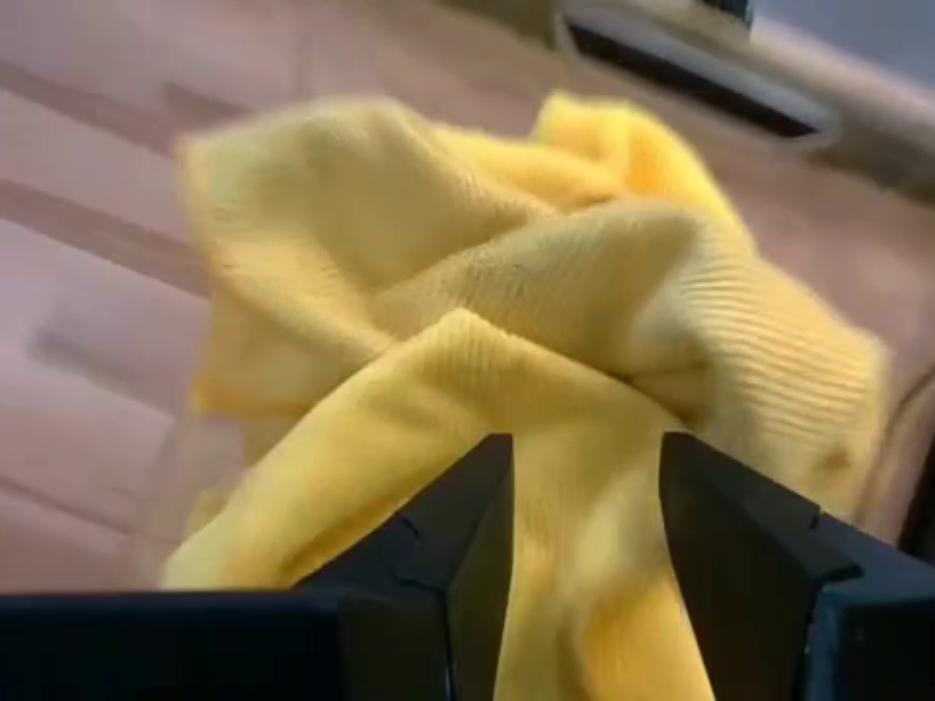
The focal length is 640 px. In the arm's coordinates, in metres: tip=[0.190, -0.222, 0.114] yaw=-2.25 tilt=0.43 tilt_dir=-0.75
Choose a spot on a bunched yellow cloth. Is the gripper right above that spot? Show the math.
Bunched yellow cloth: at (544, 333)
Where the gripper would land: (576, 442)
Offset right in the picture ≈ -0.008 m
Offset up in the picture ≈ 0.026 m
Picture right, in the arm's axes = (cos(yaw), sin(yaw)) = (cos(-2.25), sin(-2.25)) = (-0.628, -0.778)
Picture up, in the arm's axes = (-sin(yaw), cos(yaw)) = (0.778, -0.628)
Move = offset right · picture right + offset up · picture up = -0.008 · (-0.628, -0.778) + 0.026 · (0.778, -0.628) = (0.025, -0.010) m
New position = tip + move = (0.190, -0.222) + (0.025, -0.010) = (0.215, -0.232) m
Distance to move = √(0.025² + (-0.010)²) = 0.027 m
Lined up (within 0.02 m)? 0.027 ≥ 0.02, so no
